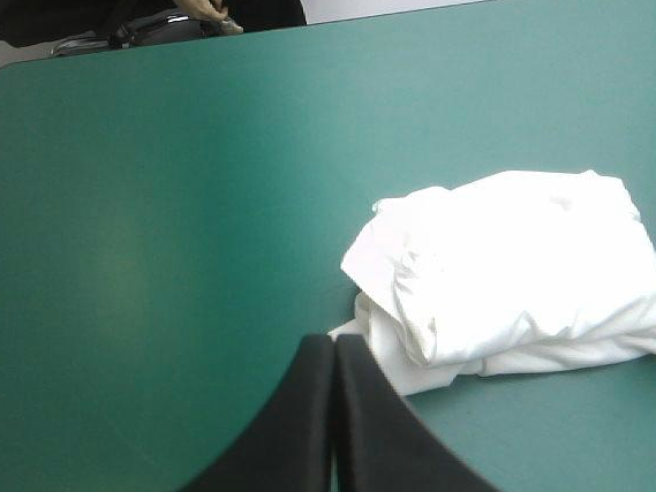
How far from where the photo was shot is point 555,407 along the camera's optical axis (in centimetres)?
44.0

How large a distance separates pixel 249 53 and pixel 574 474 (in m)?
0.52

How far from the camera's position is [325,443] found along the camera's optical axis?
0.281 ft

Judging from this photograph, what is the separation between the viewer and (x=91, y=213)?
1.813 ft

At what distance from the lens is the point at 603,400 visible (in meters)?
0.44

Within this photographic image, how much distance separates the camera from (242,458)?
0.244 ft

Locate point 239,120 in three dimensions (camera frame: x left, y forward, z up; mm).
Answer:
(93, 596, 132)

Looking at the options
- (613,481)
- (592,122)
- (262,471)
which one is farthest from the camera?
(592,122)

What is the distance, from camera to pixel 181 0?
1.32 metres

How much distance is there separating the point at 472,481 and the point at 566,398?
0.42m

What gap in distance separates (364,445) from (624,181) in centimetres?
53.4

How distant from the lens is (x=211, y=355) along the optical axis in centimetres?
47.9

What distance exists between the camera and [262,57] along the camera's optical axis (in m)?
0.64

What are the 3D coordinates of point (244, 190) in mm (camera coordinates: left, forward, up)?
(81, 554, 54)

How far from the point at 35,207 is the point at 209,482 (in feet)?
1.85

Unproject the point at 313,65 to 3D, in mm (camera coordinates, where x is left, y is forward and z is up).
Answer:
(17, 626, 201)

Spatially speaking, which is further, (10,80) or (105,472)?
(10,80)

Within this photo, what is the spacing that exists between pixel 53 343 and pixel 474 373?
0.35 meters

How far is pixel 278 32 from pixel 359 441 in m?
0.64

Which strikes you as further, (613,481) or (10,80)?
(10,80)

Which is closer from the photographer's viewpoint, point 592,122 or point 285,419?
point 285,419

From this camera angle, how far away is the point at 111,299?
0.51m

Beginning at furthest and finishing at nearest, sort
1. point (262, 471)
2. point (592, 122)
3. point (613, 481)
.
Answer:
point (592, 122), point (613, 481), point (262, 471)
